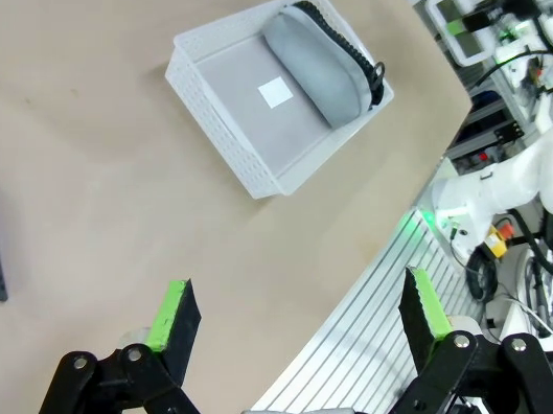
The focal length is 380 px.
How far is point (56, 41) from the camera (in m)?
0.387
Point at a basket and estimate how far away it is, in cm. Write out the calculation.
Position in the image: (205, 46)
Endpoints: (231, 16), (332, 154)
Span in the image = √((332 − 231)² + (154 − 16)²) = 171 px
Real span ≈ 21.2 cm
Depth = focal length × real span / span in the image = 380 × 21.2 / 171 = 47.1 cm
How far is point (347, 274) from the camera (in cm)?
51.2
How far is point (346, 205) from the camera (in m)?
0.547
